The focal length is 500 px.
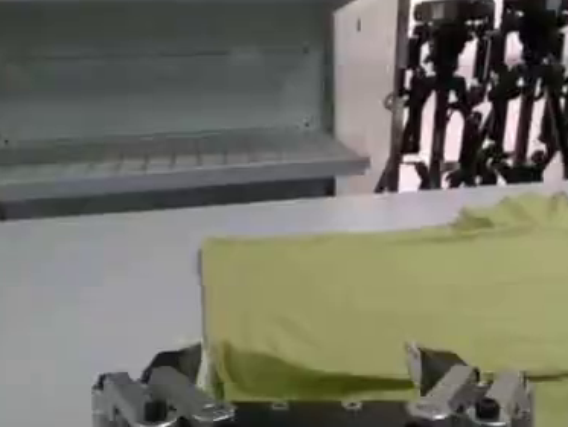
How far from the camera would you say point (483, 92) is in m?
1.143

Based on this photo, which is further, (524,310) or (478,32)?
(478,32)

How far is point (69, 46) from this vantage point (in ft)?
4.126

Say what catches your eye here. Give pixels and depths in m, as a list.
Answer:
- shirt (472, 313): 0.364 m

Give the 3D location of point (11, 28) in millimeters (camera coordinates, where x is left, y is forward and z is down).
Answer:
(665, 1222, -450)

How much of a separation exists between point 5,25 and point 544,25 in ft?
4.369

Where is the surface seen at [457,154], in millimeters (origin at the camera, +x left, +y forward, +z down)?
(-431, 1262, -145)

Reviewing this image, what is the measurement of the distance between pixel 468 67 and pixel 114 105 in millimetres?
904

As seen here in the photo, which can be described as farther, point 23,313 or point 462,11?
point 462,11

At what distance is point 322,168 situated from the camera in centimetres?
109.1

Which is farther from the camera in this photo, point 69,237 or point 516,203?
point 516,203

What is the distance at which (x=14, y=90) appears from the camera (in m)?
1.261

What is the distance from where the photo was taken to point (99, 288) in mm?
408

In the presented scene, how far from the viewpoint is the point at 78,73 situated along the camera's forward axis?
127.9 cm

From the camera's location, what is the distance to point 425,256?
1.507ft

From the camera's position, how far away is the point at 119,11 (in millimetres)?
1259

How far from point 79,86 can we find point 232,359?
1172mm

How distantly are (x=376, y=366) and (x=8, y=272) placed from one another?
1.091 feet
